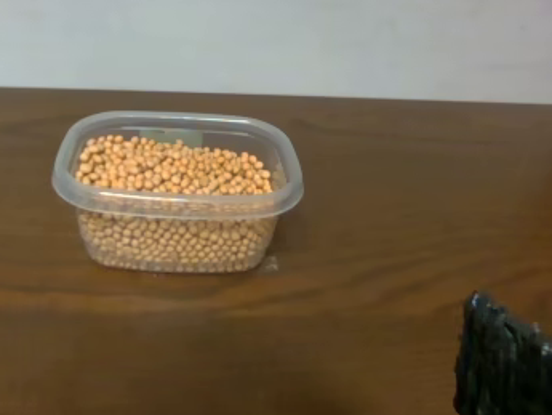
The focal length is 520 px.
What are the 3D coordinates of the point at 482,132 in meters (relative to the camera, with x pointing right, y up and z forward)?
(0.229, 0.086, 0.625)

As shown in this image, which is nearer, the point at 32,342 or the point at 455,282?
the point at 32,342

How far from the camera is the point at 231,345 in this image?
1.010 ft

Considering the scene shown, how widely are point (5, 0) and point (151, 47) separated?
0.163m

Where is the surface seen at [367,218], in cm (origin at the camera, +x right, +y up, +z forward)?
(7.2, -0.8, 44.3)

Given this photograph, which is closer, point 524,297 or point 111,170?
point 111,170

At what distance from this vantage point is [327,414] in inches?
11.16

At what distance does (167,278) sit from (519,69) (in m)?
0.557

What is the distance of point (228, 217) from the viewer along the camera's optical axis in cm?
30.9

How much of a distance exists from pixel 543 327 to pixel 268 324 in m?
0.182

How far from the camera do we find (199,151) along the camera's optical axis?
37.7 cm

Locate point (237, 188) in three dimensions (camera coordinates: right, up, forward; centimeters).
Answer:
(-2.6, 1.3, 34.5)

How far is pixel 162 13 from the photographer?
1.801 ft

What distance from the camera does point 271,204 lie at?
0.313m

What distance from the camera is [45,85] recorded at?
1.846 ft

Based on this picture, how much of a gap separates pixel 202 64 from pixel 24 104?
0.206 m

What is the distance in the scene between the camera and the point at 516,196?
20.17 inches

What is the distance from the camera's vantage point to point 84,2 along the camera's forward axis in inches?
20.55

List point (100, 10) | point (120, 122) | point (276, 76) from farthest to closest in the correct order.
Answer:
point (276, 76)
point (100, 10)
point (120, 122)

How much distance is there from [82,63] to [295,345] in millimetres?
414

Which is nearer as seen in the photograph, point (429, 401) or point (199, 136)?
point (429, 401)

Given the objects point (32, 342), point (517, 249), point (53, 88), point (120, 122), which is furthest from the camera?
point (53, 88)

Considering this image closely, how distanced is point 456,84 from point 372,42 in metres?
0.132
